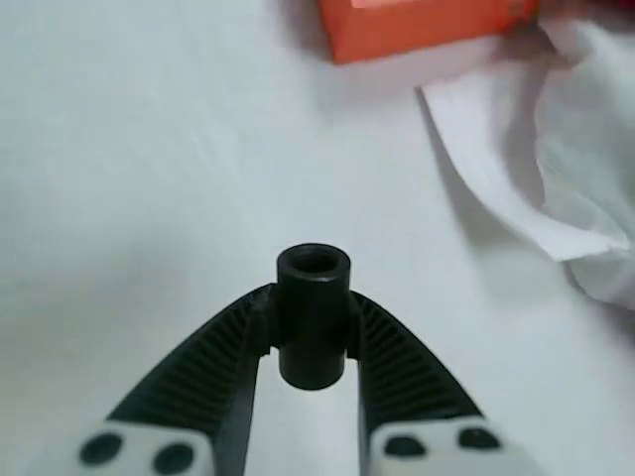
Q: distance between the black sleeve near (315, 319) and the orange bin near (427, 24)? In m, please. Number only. 0.153
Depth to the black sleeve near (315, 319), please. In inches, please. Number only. 4.8
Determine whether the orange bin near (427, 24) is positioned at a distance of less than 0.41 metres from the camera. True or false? true
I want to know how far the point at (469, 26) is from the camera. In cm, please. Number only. 21.8
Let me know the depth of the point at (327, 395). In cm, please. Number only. 21.5
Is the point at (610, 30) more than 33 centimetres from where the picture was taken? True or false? false
